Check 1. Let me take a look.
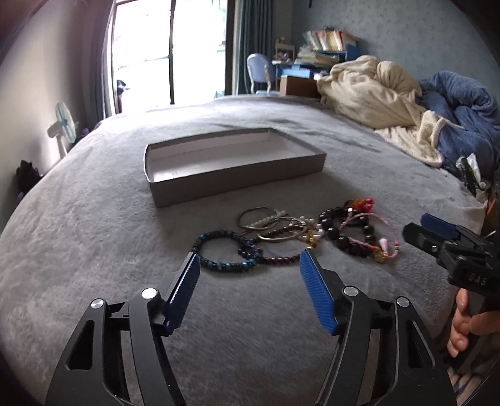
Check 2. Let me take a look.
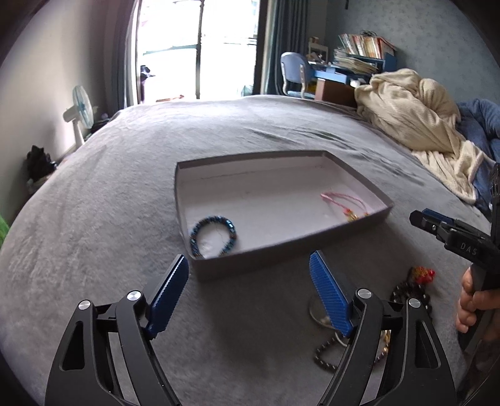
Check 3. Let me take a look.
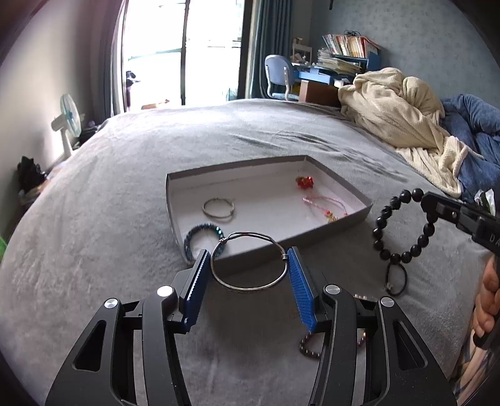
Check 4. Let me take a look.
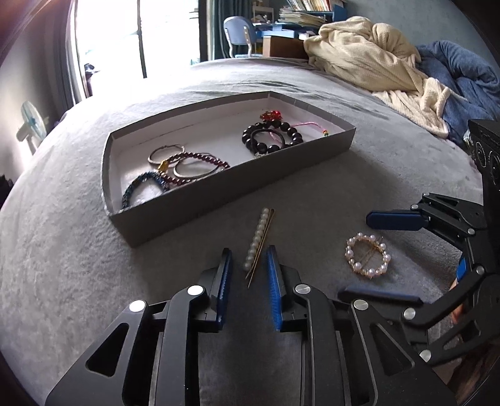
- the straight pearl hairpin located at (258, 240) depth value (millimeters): 135
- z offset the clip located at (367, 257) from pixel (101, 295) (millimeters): 30
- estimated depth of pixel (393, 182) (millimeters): 199
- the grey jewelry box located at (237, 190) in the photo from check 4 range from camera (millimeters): 157
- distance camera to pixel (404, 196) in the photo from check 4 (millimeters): 183
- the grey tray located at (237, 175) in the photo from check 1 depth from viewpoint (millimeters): 254
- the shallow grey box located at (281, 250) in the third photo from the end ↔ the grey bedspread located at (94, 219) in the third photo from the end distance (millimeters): 252
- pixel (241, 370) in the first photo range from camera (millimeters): 85
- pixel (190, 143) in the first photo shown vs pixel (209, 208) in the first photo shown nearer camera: pixel (209, 208) in the first photo shown
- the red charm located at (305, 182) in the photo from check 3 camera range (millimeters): 353
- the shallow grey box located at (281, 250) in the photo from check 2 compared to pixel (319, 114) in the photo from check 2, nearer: shallow grey box located at (281, 250) in the photo from check 2
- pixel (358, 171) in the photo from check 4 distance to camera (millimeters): 208
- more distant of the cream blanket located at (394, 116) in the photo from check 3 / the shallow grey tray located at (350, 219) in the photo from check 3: cream blanket
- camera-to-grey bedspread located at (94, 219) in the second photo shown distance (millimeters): 205
